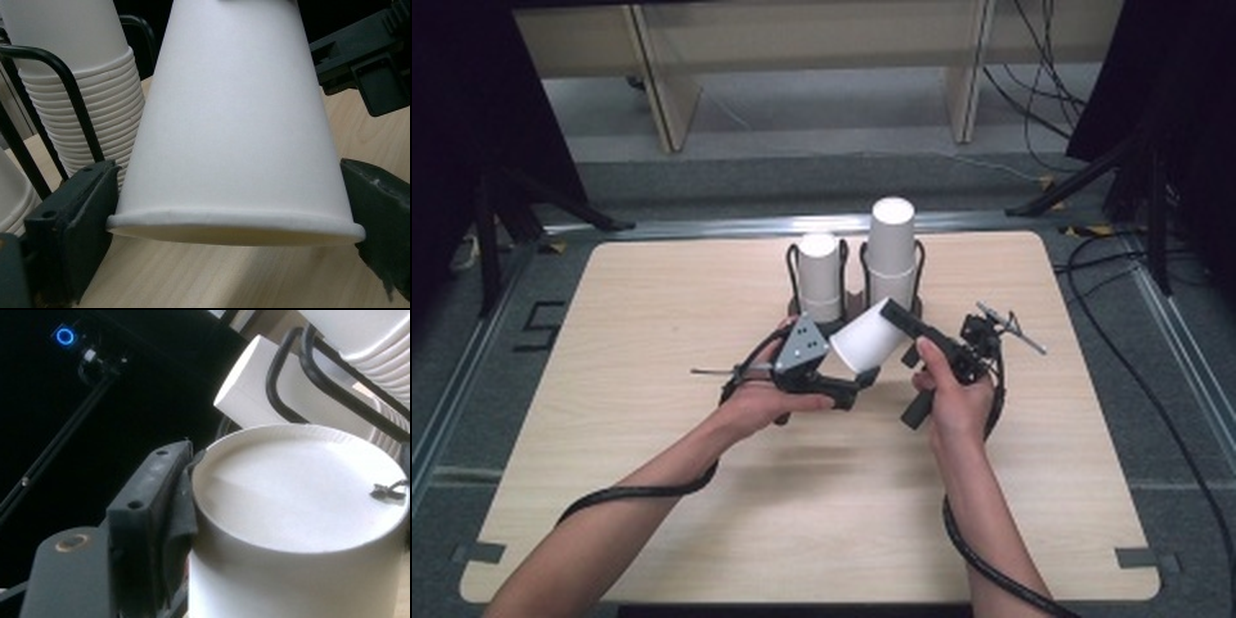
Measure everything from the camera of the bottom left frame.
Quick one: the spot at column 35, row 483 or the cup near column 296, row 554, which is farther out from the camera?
spot at column 35, row 483
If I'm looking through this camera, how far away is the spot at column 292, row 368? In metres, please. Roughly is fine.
0.22
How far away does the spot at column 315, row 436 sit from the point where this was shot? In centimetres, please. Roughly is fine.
12
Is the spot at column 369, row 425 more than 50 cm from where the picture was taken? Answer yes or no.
no
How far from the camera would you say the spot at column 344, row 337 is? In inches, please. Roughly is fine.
6
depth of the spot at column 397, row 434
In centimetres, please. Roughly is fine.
17
